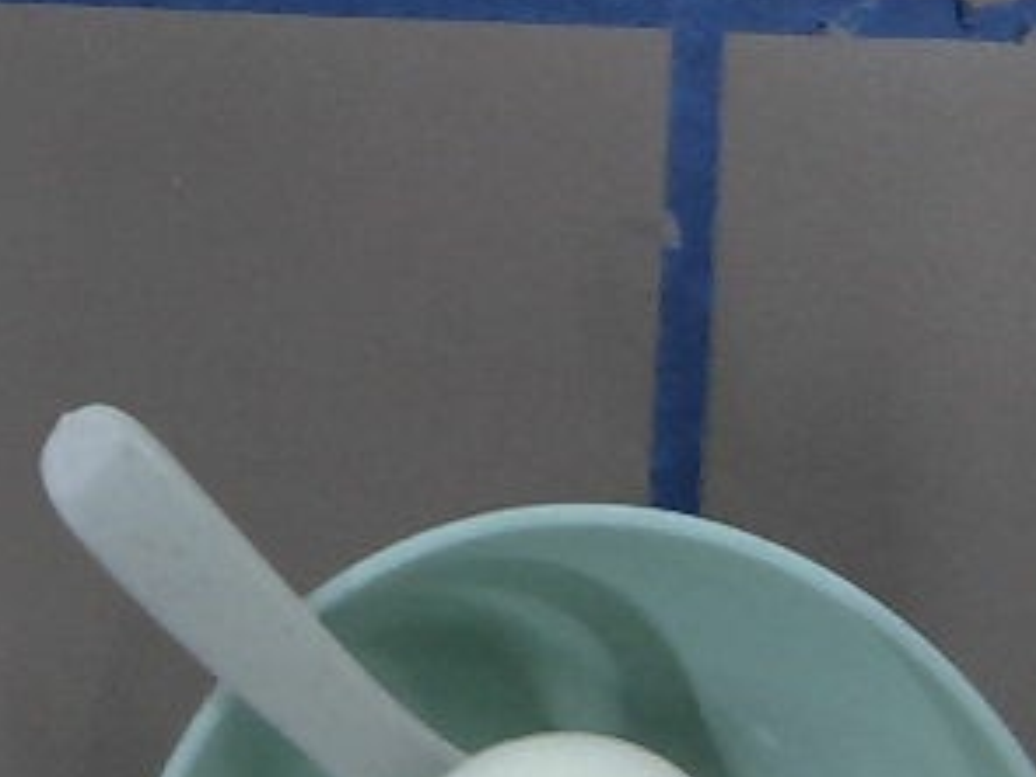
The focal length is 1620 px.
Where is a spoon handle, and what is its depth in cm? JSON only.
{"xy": [120, 488], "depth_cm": 21.9}
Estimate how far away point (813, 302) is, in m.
0.29
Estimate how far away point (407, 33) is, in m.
0.32
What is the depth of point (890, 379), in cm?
28.7
